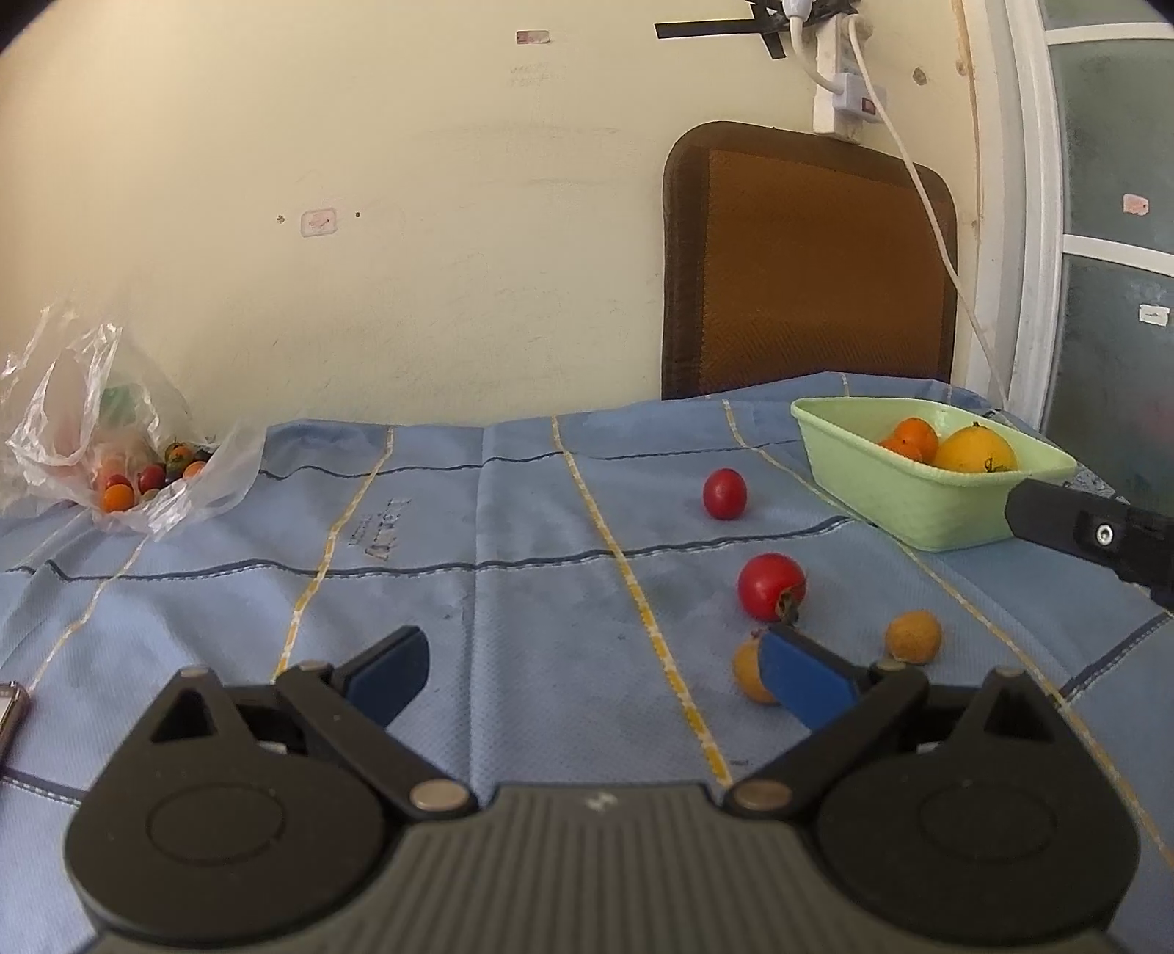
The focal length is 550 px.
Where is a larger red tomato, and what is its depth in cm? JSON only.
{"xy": [771, 585], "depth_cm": 21.6}
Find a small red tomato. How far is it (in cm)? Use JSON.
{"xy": [725, 494], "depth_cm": 31.2}
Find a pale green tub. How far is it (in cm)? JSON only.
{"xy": [910, 500], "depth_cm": 26.5}
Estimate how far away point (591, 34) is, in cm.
37.0
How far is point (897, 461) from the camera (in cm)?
25.8
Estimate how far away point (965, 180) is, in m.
0.485
